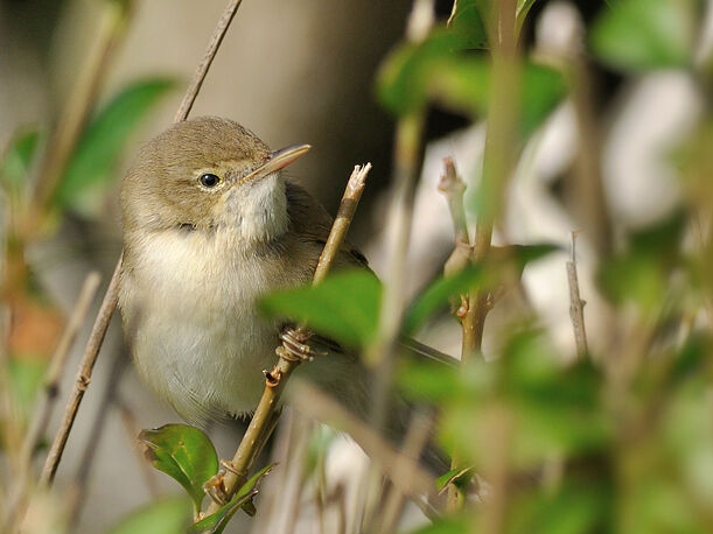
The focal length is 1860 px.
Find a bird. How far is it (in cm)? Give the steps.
Pixel: (219, 267)
Opposite edges: (191, 120), (247, 414)
Size in the image = sqrt((247 - 191)^2 + (414 - 120)^2) = 299 px
Physical size ≈ 5.4 cm
Distance = focal length * physical size / size in the image = 1860 * 5.4 / 299 = 33.6 cm
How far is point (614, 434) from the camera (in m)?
0.159
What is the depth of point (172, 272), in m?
0.329
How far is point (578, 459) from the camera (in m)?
0.162
